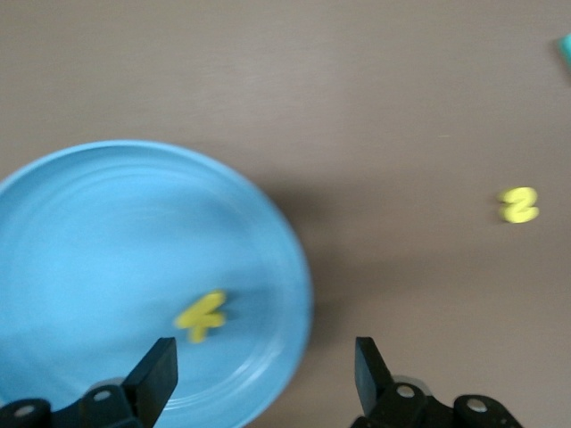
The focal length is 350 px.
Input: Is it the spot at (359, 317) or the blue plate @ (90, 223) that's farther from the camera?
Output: spot at (359, 317)
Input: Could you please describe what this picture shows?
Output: A blue plate with a yellow letter-like piece on it sits on a brownish-grey surface, with a yellow piece shaped like a 2 to the right, part of a teal object at the right edge, and black gripper fingers at the bottom.
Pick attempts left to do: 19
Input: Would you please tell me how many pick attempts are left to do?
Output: There are 19 pick attempts left to do.
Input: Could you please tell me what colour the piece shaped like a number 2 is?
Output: Yellow
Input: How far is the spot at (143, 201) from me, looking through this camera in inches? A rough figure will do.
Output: 8
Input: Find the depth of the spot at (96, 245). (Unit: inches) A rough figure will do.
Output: 8
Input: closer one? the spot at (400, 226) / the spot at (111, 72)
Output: spot at (111, 72)
